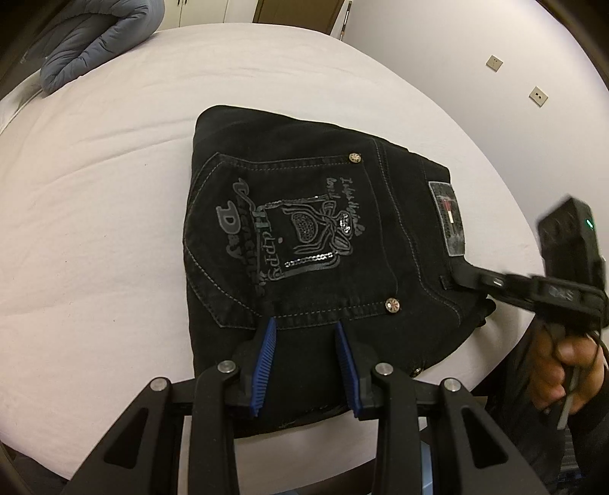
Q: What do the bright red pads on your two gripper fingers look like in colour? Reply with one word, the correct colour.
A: Blue
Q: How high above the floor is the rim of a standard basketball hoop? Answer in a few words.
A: 10 feet, about 3.05 metres
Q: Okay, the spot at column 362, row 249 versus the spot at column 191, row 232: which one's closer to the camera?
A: the spot at column 191, row 232
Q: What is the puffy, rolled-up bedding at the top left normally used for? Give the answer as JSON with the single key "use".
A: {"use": "keeping warm in bed"}
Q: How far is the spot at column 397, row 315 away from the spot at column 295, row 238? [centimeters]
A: about 8cm
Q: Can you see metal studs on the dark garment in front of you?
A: Yes, you can.
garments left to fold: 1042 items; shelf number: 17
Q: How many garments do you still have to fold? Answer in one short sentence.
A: There are 1042 items left to fold.
